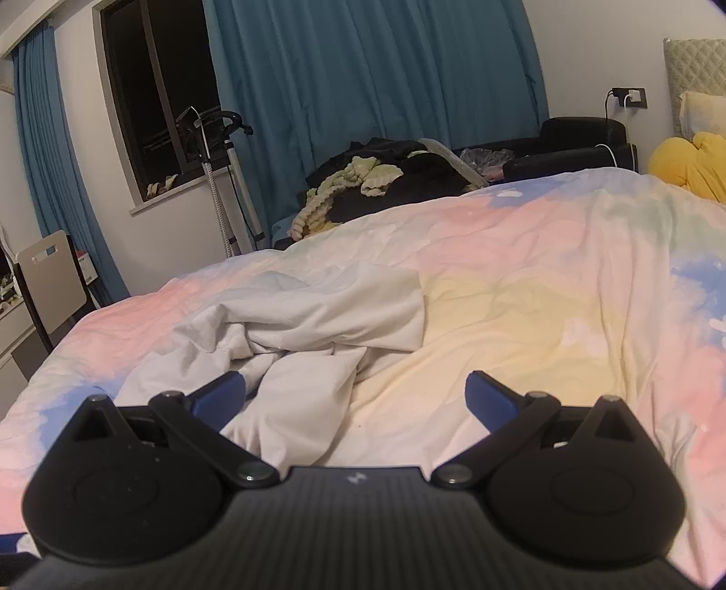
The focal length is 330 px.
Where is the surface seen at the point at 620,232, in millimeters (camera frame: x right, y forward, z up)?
(398, 400, 90)

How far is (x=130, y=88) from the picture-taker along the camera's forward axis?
1394mm

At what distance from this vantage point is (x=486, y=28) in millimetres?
1280

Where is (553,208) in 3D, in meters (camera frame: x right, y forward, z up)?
(0.344, 0.516, 0.147)

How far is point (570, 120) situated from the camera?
1.25 metres

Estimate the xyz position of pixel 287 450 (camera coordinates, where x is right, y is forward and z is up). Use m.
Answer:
(-0.045, 0.196, -0.101)

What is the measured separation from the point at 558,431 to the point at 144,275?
2130 mm

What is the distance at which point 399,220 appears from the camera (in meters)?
0.66

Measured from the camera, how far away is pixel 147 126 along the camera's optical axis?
1.52 m

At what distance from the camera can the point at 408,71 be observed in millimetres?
1401

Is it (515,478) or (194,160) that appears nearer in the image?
(515,478)

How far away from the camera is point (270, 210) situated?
5.159ft

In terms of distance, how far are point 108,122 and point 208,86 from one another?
2.067ft

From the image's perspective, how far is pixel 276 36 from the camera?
1253 millimetres

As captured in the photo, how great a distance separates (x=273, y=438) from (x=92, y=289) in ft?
6.54

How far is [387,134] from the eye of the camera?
5.096ft

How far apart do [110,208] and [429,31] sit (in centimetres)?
198.1

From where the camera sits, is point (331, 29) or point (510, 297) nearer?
point (510, 297)

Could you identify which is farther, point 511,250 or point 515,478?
point 511,250

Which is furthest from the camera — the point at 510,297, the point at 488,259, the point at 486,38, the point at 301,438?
the point at 486,38

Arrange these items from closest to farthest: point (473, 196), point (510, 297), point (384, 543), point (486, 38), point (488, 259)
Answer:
point (384, 543) < point (510, 297) < point (488, 259) < point (473, 196) < point (486, 38)

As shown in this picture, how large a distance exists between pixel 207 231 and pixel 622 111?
6.868 feet

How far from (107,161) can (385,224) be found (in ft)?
5.87
